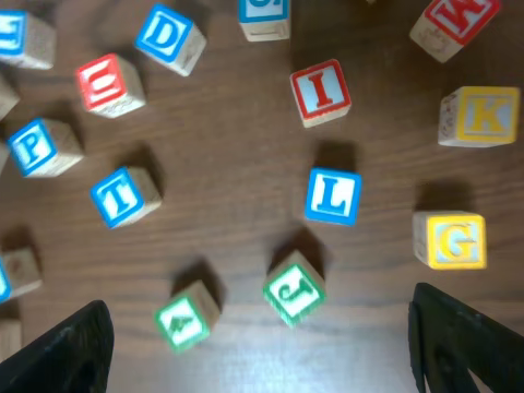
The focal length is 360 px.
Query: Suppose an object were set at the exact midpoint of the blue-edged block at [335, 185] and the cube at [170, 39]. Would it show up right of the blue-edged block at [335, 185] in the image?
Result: no
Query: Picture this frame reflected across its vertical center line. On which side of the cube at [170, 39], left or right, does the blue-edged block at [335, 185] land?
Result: left
